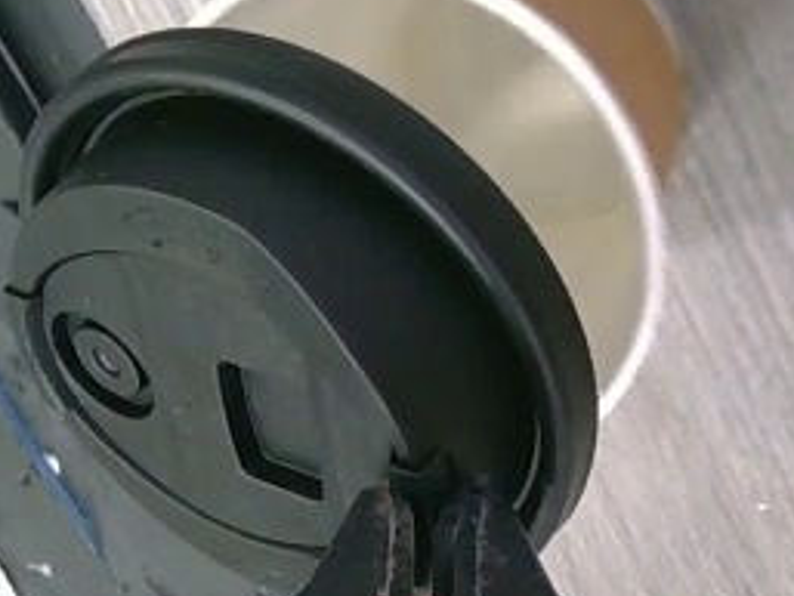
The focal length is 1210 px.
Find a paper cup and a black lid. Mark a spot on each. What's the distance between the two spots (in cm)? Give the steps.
Paper cup: pixel (529, 47), depth: about 16.9 cm
Black lid: pixel (282, 294), depth: about 13.2 cm
Gap across the image: about 4.7 cm
Depth gap = 16.9 - 13.2 = 3.7 cm
Distance = sqrt(gap across the image^2 + depth gap^2) = sqrt(4.7^2 + 3.7^2) = 6.0 cm
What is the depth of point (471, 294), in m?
0.14
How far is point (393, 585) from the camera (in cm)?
10.6
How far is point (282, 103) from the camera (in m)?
0.13
